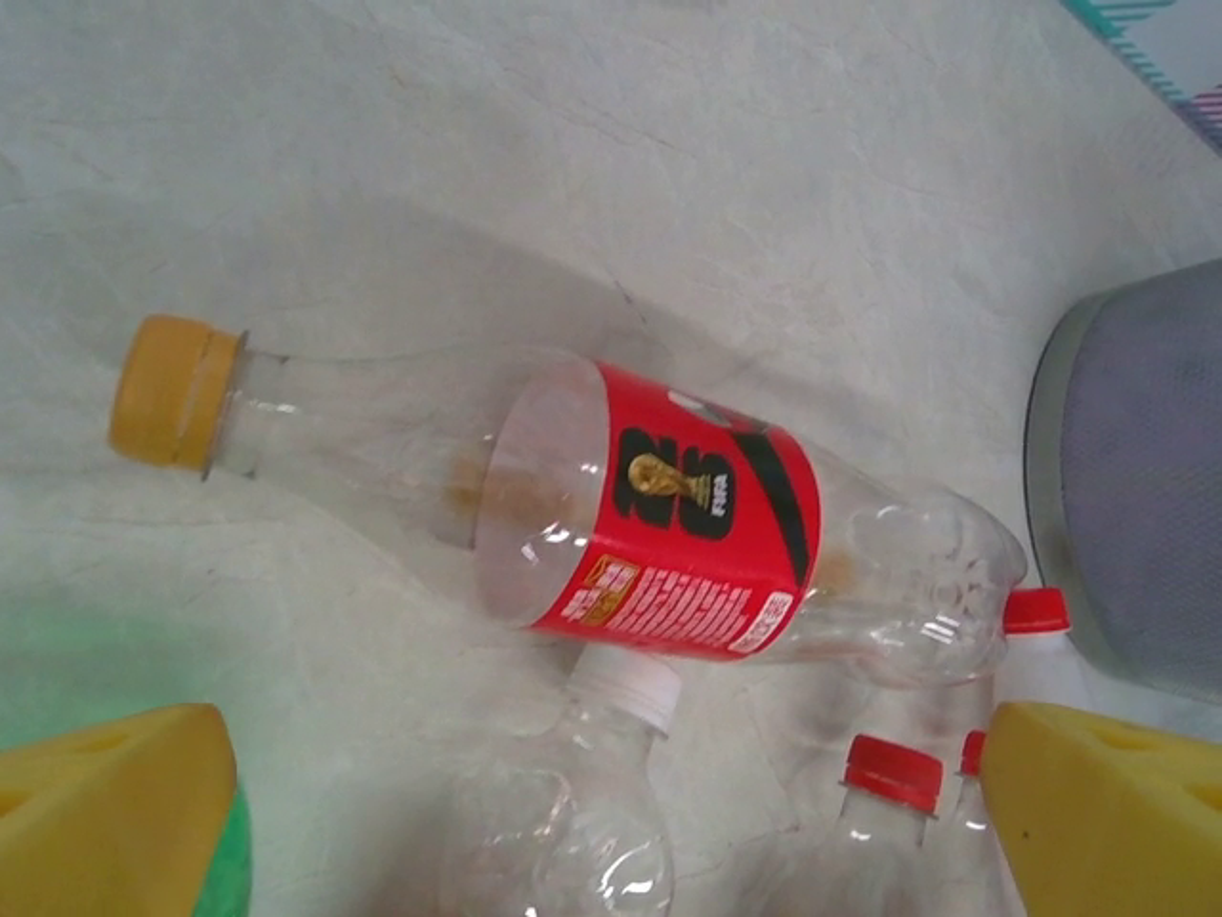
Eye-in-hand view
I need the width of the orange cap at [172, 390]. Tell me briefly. 0.019 m
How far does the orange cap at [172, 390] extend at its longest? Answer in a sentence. I'd put the orange cap at [172, 390] at 0.029 m.
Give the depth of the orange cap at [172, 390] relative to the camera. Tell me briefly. About 0.141 m.
